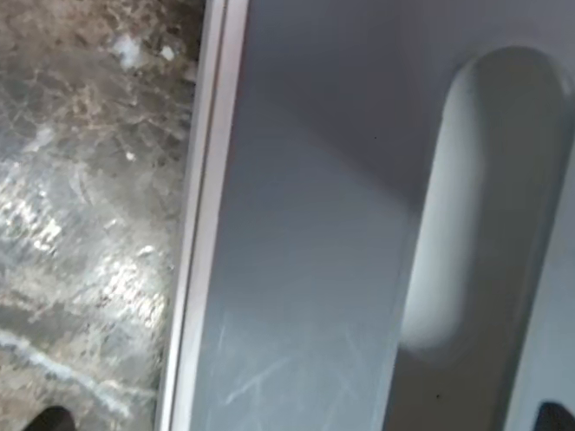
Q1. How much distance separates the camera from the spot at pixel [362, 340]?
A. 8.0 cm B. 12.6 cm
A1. B

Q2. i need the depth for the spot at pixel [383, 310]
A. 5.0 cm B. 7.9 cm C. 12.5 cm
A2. C

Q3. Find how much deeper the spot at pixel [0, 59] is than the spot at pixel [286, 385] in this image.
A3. 2.4 cm

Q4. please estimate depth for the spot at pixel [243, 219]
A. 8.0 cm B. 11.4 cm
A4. B

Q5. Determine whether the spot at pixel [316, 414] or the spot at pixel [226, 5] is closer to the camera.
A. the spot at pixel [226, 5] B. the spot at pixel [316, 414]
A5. A

